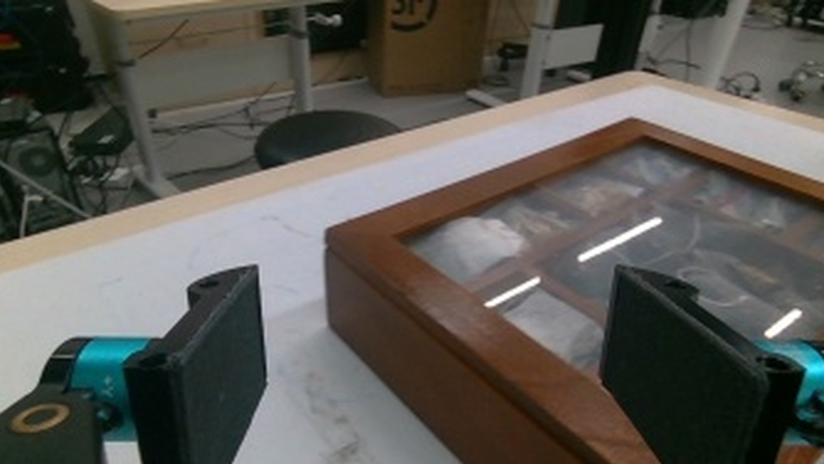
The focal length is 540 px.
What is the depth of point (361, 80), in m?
2.81
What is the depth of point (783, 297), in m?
0.23
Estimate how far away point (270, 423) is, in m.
0.24
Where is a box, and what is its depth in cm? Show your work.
Position in the image: (425, 33)
Edges: (368, 48), (482, 48)
Size in the image = 482 - 368 = 114 px
Physical size: about 55.8 cm
Distance from the camera = focal length * physical size / size in the image = 540 * 55.8 / 114 = 264.3 cm
